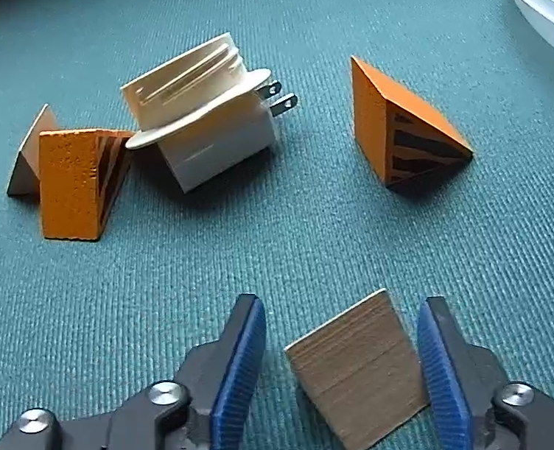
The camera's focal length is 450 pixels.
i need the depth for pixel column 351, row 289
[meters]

0.143 meters

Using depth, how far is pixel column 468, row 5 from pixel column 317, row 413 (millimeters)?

248 millimeters

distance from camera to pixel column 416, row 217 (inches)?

6.1 inches

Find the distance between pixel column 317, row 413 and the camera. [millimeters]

122 millimeters

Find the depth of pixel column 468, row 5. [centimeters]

23.9 centimeters

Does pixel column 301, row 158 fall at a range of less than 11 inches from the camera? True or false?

True

